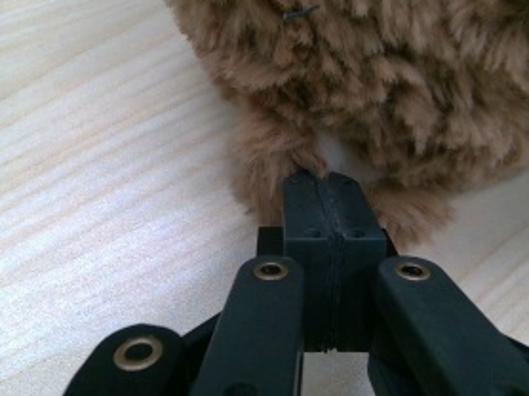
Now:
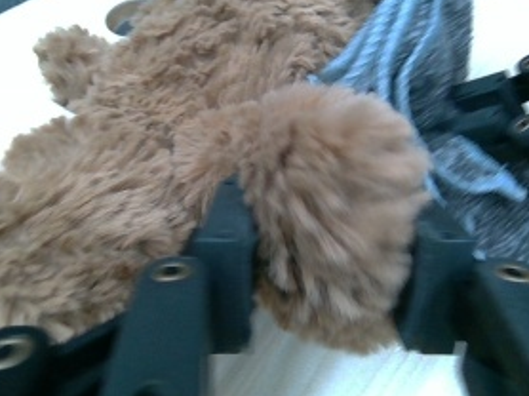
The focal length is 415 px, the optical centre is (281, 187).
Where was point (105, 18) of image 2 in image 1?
out of view
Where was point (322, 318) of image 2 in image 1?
moved
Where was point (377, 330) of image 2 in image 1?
moved
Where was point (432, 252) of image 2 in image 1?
moved
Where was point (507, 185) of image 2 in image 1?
out of view
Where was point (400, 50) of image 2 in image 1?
out of view
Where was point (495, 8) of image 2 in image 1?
out of view
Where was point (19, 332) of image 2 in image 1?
on the gripper
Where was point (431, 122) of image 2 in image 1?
out of view
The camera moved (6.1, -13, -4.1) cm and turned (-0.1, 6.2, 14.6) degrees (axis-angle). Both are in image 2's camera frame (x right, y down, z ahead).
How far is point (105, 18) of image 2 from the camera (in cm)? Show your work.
Match in image 1: out of view, so can't triangulate
Depth by eye ≈ 33.0 cm
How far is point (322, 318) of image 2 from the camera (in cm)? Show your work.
Match in image 1: it moved, so can't triangulate
Depth by eye ≈ 8.4 cm
